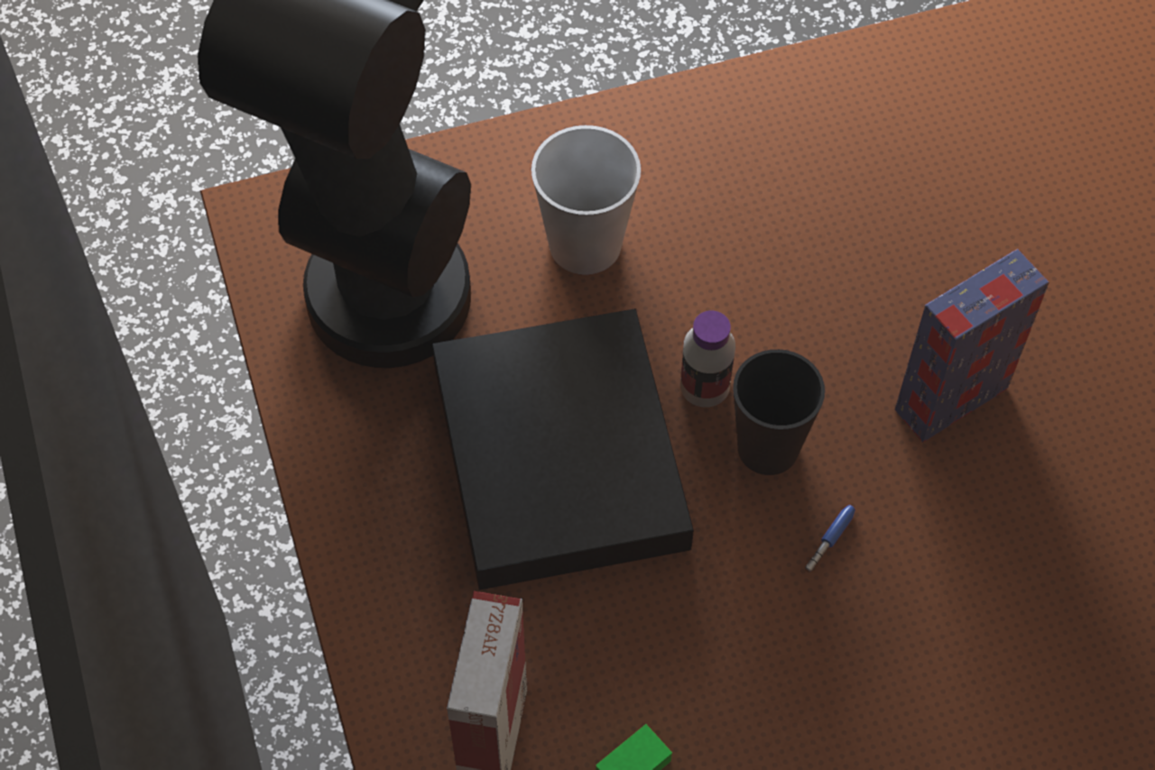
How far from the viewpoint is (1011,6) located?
6.205 ft

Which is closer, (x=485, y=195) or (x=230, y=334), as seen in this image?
(x=485, y=195)

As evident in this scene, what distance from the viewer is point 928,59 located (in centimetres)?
186.0

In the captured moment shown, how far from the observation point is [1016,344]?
1606 millimetres

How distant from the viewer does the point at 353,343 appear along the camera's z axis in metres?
1.665

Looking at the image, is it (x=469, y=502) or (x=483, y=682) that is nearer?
(x=483, y=682)

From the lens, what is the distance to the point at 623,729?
1532 mm

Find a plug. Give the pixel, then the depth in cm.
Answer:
[831, 536], 160.3 cm

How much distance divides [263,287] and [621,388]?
0.336 meters

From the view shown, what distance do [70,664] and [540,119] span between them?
36.13 inches

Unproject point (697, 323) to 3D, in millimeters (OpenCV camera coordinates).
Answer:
(97, -50, 1602)

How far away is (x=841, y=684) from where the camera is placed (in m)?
1.551

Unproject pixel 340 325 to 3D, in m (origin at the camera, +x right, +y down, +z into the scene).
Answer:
(-0.200, -0.051, 1.672)

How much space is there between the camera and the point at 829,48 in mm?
1866

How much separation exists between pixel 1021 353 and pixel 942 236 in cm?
17.2

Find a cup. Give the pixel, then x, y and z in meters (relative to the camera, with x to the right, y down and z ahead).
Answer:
(775, 401), at (0.164, 0.014, 1.637)

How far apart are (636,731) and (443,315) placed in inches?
15.64

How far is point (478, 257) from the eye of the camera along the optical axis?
174.8cm

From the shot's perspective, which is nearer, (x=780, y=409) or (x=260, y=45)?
(x=260, y=45)
